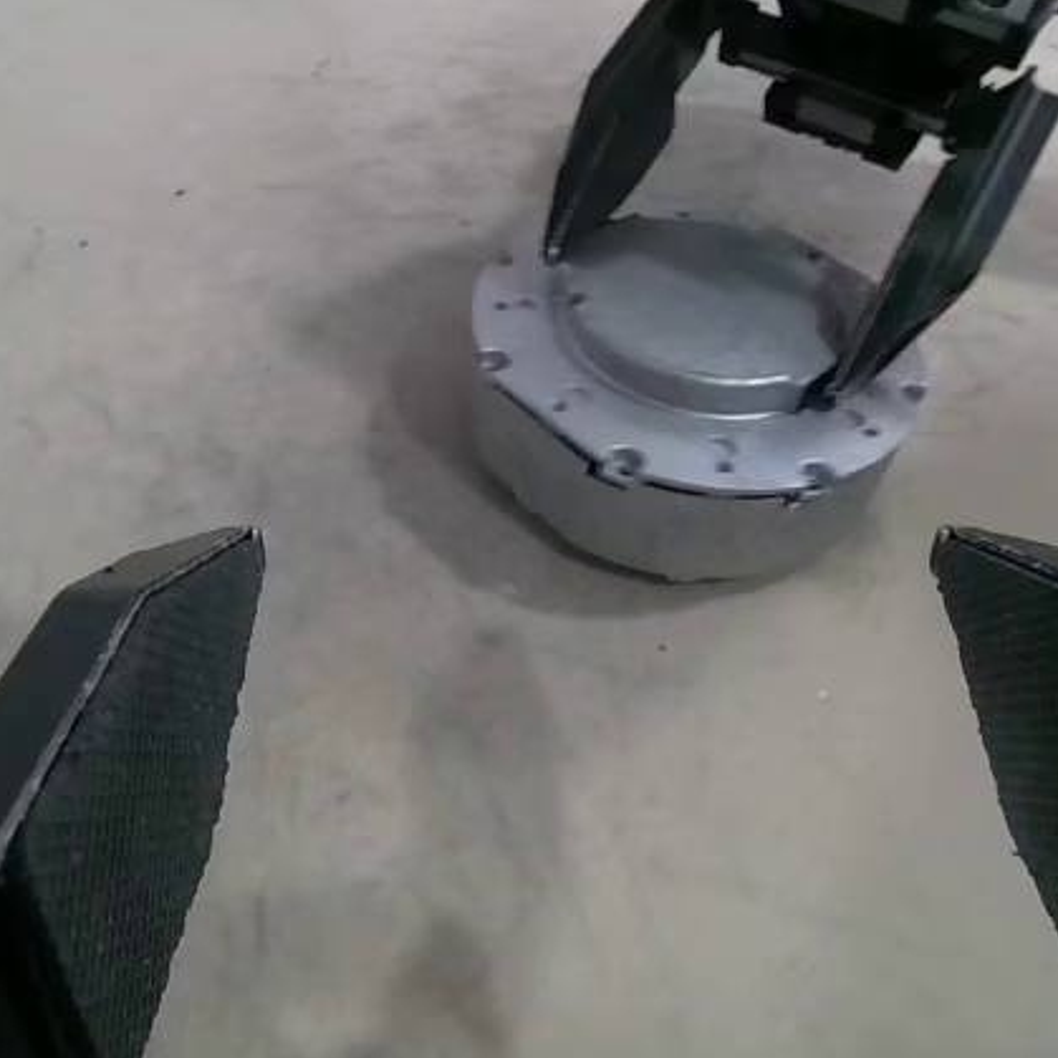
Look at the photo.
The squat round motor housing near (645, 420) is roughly 9 cm across.
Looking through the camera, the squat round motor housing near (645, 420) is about 18 cm away.
